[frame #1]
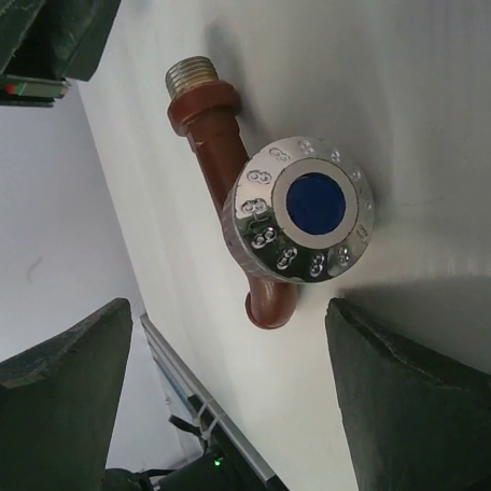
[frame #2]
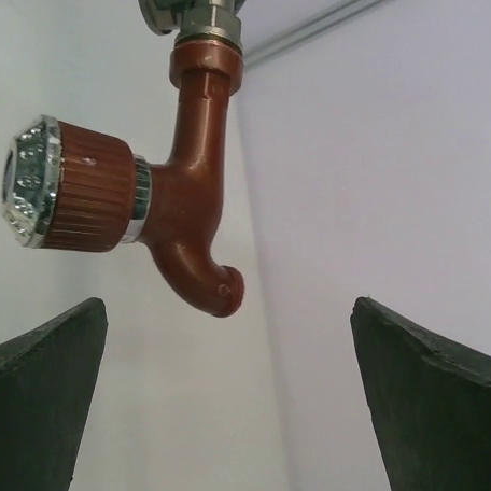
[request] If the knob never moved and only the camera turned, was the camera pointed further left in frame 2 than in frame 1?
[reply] no
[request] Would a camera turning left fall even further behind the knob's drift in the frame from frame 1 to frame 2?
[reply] no
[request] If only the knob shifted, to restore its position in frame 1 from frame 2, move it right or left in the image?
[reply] right
